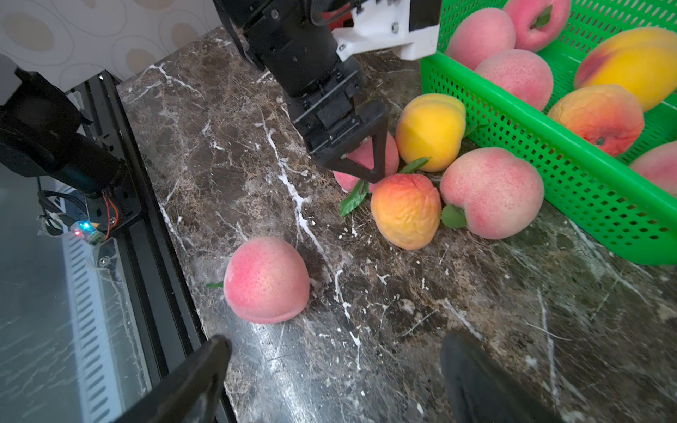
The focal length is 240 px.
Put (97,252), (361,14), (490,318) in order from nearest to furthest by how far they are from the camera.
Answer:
1. (361,14)
2. (490,318)
3. (97,252)

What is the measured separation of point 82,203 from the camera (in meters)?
0.348

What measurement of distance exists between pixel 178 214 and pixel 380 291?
0.945 ft

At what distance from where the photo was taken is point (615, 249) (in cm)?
22.2

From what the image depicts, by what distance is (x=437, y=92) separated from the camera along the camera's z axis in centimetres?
29.4

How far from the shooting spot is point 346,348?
0.234m

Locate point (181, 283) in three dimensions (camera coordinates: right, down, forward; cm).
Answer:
(-18.9, 8.3, 28.7)

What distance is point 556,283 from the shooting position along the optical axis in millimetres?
230

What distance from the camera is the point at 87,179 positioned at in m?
0.326

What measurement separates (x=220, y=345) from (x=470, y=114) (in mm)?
301

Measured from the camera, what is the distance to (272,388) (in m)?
0.229

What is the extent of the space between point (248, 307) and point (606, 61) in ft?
1.399

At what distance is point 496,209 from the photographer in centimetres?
20.0

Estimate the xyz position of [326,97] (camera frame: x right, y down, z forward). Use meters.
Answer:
(-0.008, -0.079, 0.179)

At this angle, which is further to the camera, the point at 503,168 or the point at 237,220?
the point at 237,220

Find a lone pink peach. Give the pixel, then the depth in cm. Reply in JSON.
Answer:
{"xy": [267, 279], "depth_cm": 20.0}

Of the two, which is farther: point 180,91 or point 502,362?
point 180,91

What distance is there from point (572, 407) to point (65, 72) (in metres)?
0.904
